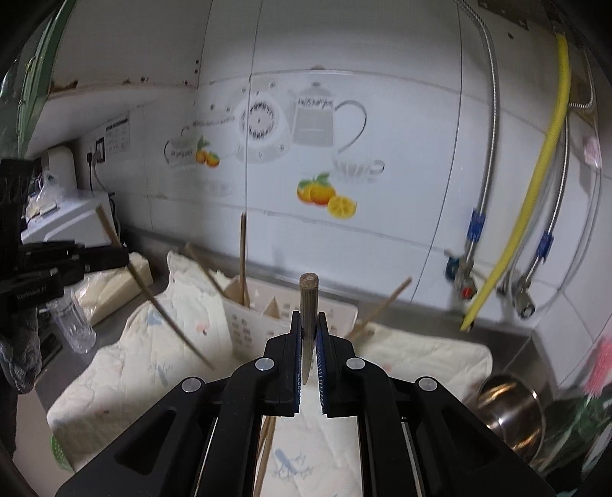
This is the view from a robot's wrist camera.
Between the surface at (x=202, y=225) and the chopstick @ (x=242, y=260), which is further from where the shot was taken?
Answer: the surface at (x=202, y=225)
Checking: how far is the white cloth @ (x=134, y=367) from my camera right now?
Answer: 32.0 cm
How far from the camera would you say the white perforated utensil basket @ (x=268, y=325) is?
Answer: 30.5 cm
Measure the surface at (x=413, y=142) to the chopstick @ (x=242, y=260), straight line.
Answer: 31.3 cm
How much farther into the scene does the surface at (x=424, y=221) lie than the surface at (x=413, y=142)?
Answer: 4.8 cm
